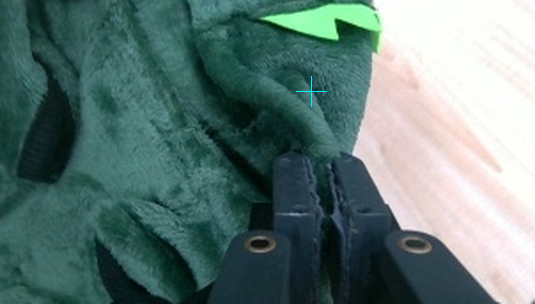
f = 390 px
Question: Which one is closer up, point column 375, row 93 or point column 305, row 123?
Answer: point column 305, row 123

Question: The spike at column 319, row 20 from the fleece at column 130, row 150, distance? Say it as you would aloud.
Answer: seven centimetres

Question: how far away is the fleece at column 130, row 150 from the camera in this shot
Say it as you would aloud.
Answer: eleven centimetres

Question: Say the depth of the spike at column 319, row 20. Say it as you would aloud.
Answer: ten centimetres

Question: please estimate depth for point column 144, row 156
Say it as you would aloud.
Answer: eleven centimetres

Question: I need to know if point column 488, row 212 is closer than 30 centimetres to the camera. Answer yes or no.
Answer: yes

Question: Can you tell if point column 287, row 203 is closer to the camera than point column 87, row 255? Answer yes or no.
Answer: yes

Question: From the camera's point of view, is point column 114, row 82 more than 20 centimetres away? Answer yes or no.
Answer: no

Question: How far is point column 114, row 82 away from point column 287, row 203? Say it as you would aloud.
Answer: seven centimetres

